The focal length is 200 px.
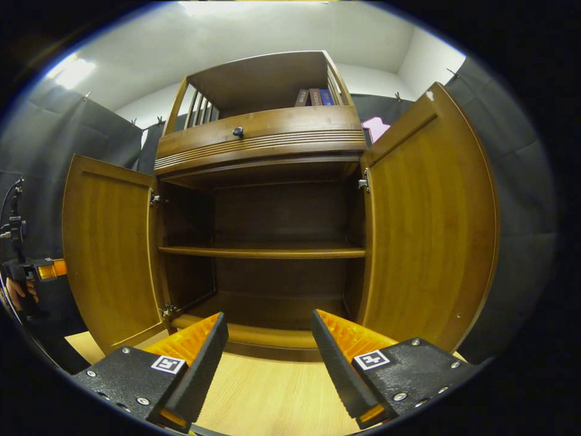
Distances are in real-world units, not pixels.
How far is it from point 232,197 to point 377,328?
463mm

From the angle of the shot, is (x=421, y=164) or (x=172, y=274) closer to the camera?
(x=421, y=164)

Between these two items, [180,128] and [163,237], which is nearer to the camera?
[163,237]

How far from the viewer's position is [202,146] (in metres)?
0.246

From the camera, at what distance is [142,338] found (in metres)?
0.191

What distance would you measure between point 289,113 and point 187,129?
0.553 ft

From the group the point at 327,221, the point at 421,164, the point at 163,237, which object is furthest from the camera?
the point at 327,221

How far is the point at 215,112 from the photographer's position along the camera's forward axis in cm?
52.3

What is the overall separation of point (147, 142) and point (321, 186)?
31.09 inches

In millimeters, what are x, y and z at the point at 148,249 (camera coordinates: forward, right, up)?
(262, -241, -60)

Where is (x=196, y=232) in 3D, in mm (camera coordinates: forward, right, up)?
(418, -220, -40)

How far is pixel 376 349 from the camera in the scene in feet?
0.237

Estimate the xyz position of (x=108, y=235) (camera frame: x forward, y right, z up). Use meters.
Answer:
(0.181, -0.253, -0.026)

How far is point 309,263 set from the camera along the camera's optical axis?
49.3 centimetres

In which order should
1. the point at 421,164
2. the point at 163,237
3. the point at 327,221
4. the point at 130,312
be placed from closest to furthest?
1. the point at 421,164
2. the point at 130,312
3. the point at 163,237
4. the point at 327,221

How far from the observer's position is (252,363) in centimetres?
22.8

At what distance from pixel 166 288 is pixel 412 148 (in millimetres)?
426

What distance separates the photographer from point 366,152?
0.212 meters

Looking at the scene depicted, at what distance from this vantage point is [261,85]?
1.345 feet

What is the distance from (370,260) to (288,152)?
179 millimetres

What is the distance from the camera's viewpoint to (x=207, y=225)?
0.471 m

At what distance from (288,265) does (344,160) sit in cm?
35.4

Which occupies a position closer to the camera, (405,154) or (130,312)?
(405,154)
